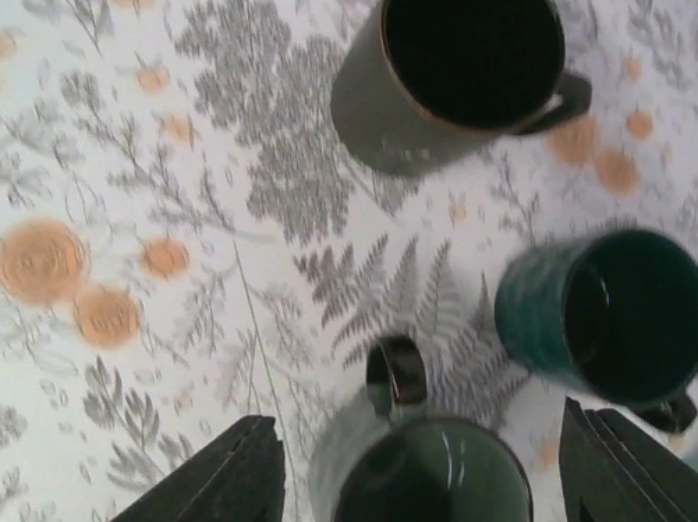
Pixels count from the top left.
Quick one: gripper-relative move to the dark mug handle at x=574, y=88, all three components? right: 0.063 metres; up: 0.014 metres; forward: 0.210 metres
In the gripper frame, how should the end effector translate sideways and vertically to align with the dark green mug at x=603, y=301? right: 0.101 metres; down: 0.121 metres
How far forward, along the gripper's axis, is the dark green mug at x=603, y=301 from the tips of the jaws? 0.242 metres
